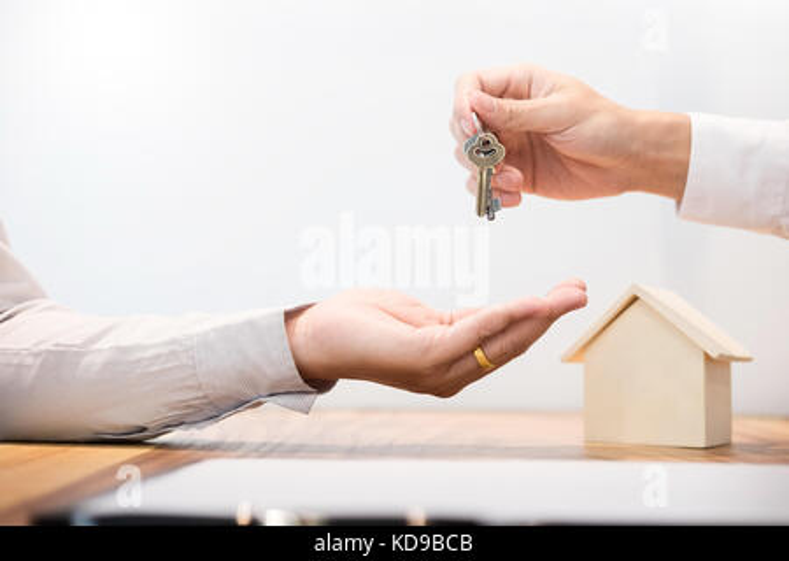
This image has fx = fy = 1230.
[request] What length does the silver key at (486, 167) have (cm)?
[reply] 6.2 cm
[request] Edge to edge, how wide is the wooden house model (cm)?
[reply] 9.8 cm
